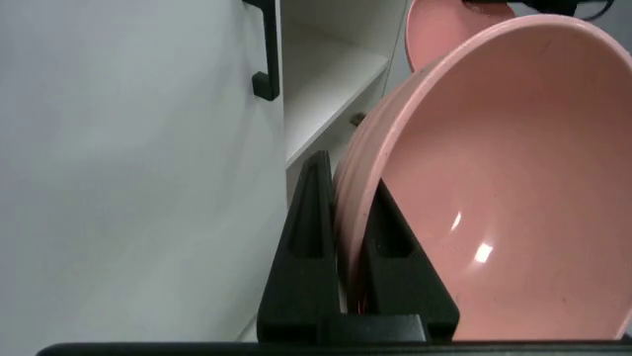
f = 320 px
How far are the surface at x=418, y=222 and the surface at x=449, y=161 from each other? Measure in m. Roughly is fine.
roughly 0.03 m
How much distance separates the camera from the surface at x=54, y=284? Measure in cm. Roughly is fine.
roughly 21 cm
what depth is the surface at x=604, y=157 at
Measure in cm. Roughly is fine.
roughly 14 cm
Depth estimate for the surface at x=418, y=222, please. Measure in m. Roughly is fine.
roughly 0.16 m
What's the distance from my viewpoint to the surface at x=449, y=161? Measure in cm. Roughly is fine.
roughly 16 cm
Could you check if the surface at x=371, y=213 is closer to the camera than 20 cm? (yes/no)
yes
